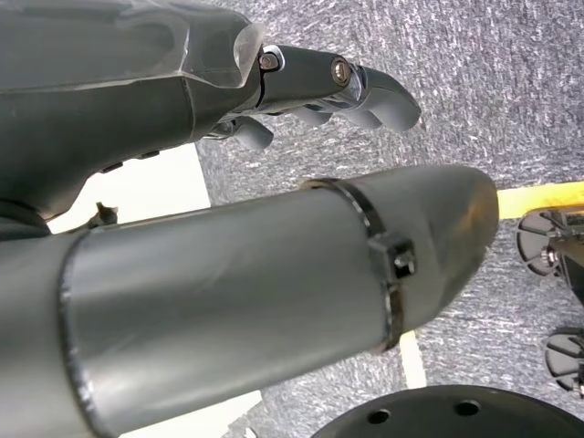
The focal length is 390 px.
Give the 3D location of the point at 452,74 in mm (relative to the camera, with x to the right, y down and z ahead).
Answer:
(235, -212, 562)

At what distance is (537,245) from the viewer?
0.527m

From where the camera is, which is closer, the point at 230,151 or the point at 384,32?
the point at 384,32

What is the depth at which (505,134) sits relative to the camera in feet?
1.732

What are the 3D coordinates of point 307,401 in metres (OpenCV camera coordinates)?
(0.045, 0.496, 1.062)

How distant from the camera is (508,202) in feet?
1.792

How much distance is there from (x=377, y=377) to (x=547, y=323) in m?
0.408

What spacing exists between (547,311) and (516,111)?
0.973 feet

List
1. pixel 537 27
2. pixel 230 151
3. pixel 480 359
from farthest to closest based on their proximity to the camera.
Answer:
pixel 230 151, pixel 480 359, pixel 537 27

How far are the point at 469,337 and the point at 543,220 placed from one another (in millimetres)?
252

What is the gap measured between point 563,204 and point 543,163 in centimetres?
6.0

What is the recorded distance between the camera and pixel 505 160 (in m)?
0.536

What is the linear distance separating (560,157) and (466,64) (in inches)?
7.15

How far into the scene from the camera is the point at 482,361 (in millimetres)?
649

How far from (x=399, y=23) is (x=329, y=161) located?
0.266 m

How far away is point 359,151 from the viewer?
0.706 m

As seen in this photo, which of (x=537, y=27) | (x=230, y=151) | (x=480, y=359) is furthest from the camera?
(x=230, y=151)

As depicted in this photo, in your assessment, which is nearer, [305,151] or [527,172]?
[527,172]

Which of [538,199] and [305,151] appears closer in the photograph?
[538,199]

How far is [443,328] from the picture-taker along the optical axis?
27.09 inches

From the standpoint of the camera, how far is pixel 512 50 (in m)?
0.500

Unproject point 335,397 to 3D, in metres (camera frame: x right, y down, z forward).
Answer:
(0.110, 0.450, 0.979)

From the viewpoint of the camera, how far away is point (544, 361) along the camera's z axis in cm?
56.8
